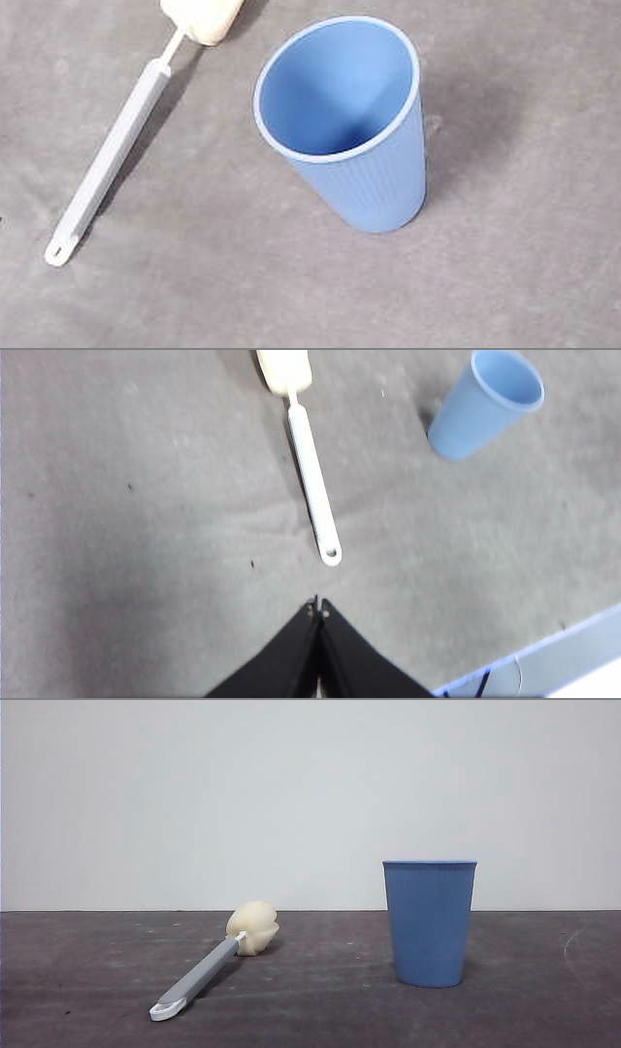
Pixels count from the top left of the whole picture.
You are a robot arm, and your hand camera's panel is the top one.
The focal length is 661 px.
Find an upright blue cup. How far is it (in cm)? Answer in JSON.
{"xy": [351, 122], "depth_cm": 39.4}
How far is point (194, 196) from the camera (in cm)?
45.4
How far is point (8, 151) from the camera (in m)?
0.52
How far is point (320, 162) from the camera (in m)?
0.31
